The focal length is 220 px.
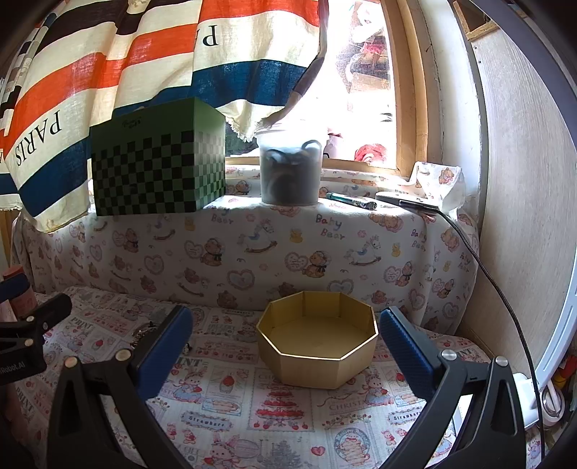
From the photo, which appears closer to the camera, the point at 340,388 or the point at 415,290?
the point at 340,388

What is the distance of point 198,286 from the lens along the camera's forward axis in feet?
0.946

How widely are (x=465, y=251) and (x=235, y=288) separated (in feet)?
1.154

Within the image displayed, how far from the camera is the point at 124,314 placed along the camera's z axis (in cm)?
24.4

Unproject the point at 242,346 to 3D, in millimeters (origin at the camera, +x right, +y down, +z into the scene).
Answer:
(-51, 117, 228)

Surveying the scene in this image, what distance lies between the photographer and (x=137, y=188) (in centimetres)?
21.8

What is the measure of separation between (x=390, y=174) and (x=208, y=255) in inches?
13.63

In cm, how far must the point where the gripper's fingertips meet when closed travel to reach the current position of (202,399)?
13.1

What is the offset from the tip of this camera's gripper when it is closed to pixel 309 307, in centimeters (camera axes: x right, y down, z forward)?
(2.8, 4.6, 14.8)

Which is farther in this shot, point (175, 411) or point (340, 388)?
point (340, 388)

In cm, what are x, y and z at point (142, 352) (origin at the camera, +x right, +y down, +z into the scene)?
(-5.4, 4.1, 6.2)

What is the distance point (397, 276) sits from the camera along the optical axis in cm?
27.5

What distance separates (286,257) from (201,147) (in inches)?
6.66

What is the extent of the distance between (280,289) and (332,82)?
472 millimetres

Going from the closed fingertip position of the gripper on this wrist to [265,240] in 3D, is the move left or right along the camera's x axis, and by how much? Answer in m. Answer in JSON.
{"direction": "left", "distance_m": 0.027}

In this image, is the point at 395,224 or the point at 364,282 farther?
the point at 364,282

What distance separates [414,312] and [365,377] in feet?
0.499

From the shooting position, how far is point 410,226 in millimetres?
254

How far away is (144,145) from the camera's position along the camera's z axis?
0.199 metres

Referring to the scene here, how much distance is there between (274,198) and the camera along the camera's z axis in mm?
269

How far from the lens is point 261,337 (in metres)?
0.197

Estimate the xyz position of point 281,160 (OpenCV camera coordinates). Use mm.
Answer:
(-6, -98, 248)

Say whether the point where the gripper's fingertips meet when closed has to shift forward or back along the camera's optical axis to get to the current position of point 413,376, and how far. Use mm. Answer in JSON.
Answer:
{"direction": "back", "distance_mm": 66}

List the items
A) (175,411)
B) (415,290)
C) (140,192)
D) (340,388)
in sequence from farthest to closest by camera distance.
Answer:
1. (415,290)
2. (140,192)
3. (340,388)
4. (175,411)

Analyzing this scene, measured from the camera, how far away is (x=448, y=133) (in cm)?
30.0

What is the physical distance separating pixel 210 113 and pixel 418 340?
0.303m

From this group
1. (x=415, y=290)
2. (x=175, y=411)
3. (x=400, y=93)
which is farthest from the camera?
(x=400, y=93)
